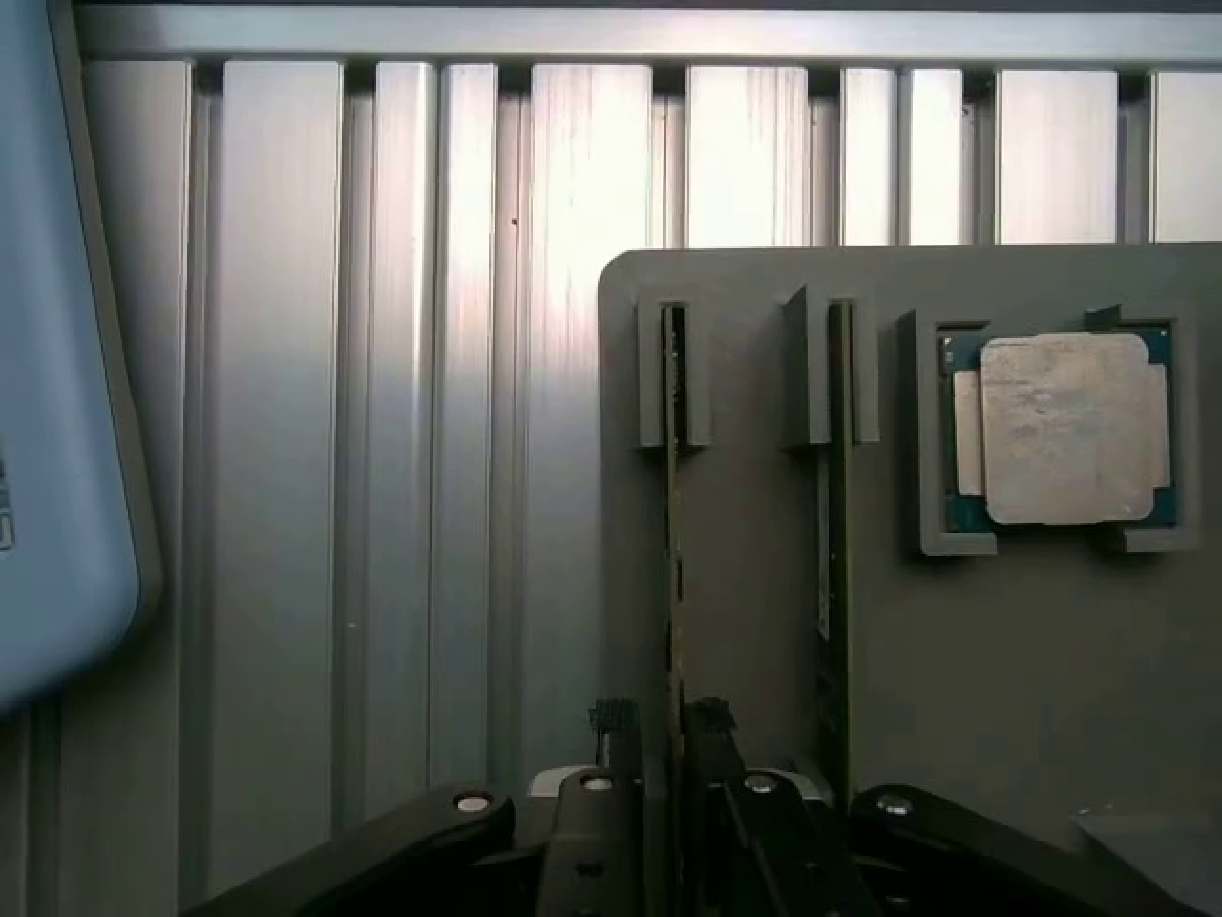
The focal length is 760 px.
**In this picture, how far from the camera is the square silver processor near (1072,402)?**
Around 6.7 in.

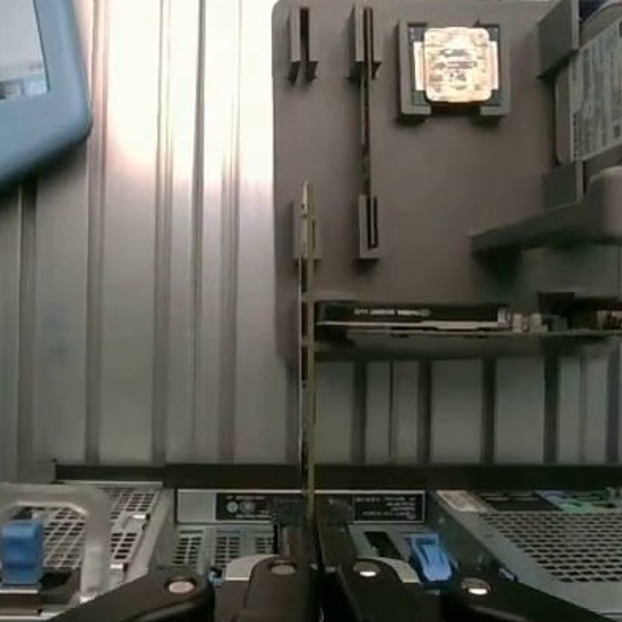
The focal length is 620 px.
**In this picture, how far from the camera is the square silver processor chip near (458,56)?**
Around 14.1 in.

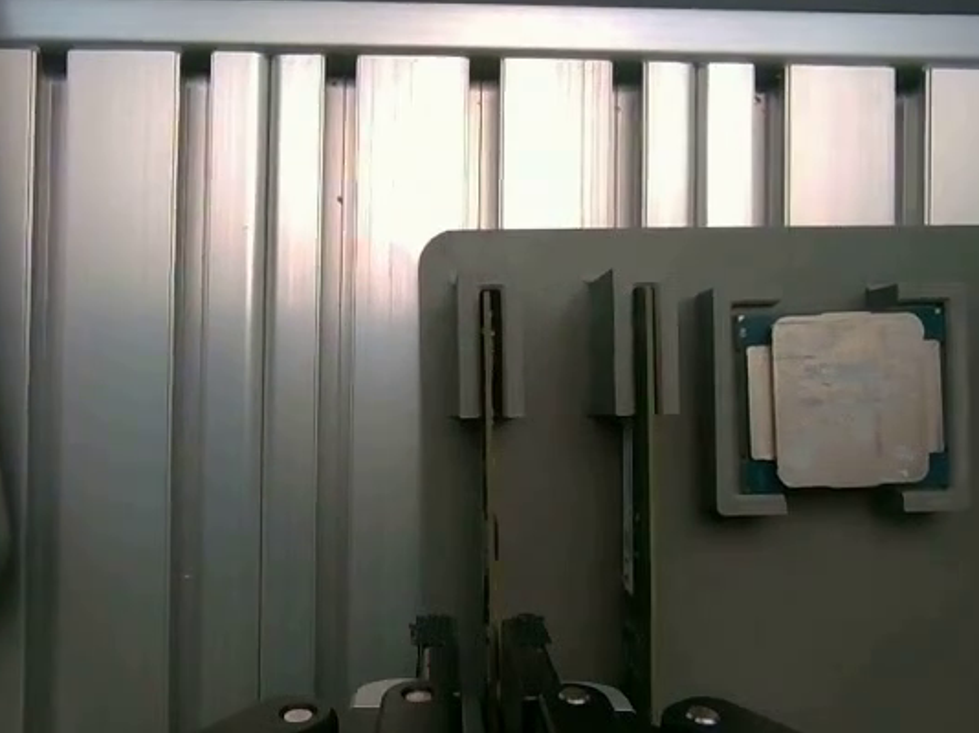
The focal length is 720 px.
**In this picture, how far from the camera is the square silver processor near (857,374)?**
Around 7.0 in.

